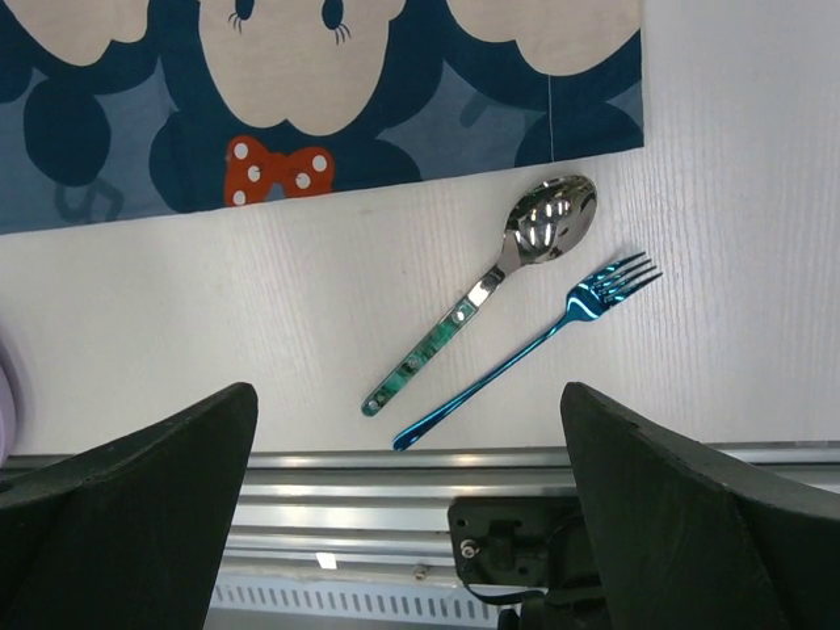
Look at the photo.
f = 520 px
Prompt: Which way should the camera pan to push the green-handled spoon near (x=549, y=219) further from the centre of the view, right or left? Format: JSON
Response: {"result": "left"}

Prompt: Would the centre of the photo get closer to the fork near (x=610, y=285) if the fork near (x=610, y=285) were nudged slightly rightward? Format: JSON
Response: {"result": "no"}

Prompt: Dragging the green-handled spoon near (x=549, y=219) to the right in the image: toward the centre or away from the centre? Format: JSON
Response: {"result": "away from the centre"}

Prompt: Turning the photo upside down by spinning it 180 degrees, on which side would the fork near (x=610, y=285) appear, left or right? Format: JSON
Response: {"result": "left"}

